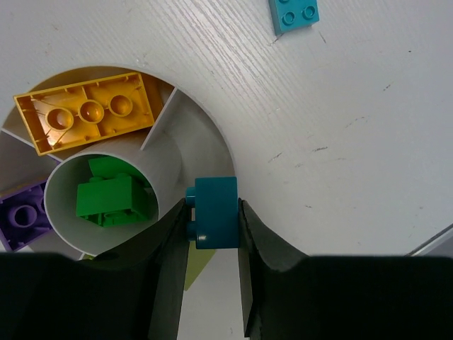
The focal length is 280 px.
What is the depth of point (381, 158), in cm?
27.3
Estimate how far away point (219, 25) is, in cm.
23.0
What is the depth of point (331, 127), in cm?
26.1
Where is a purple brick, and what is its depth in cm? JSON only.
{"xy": [24, 222], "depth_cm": 16.4}
